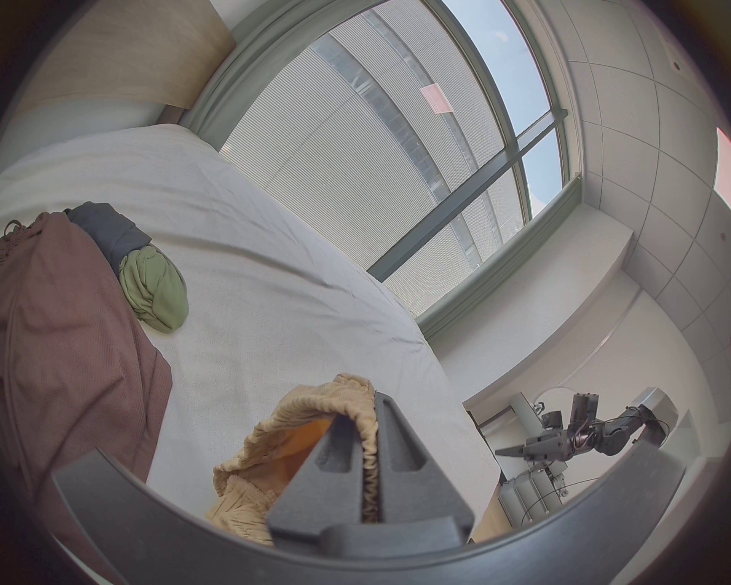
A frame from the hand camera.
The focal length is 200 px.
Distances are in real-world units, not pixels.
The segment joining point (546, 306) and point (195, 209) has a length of 2.5 m.
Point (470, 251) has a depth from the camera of 1.7 m.
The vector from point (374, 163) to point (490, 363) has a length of 2.0 m.
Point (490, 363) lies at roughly 1.7 m from the camera.
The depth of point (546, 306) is 1.5 m.
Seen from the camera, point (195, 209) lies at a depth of 0.4 m.
